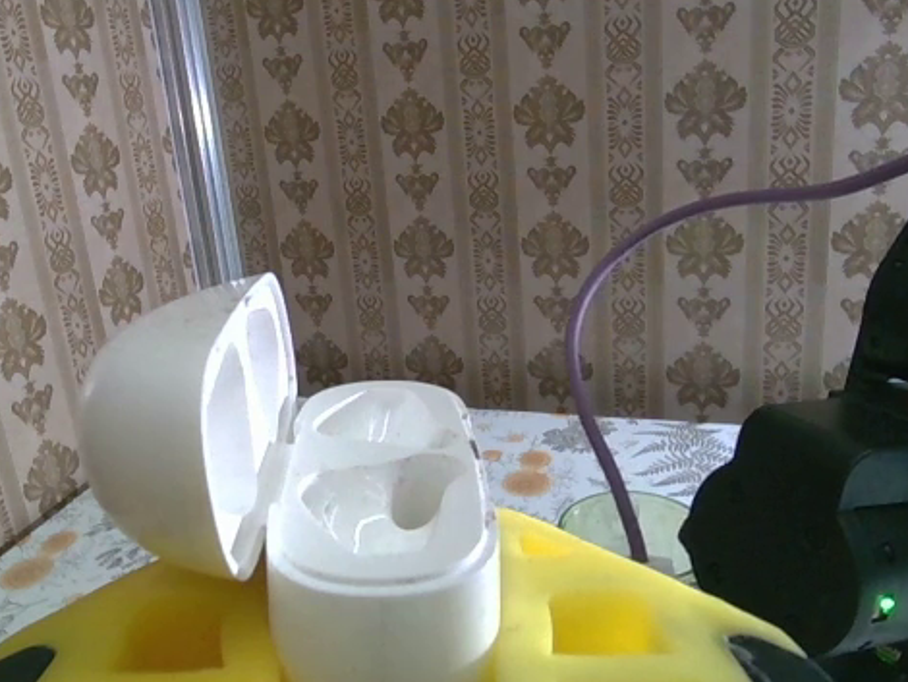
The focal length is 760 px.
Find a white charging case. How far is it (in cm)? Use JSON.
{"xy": [379, 590], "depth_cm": 5.6}
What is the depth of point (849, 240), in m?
0.67
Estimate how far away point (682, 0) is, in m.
0.66
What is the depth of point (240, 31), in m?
0.82
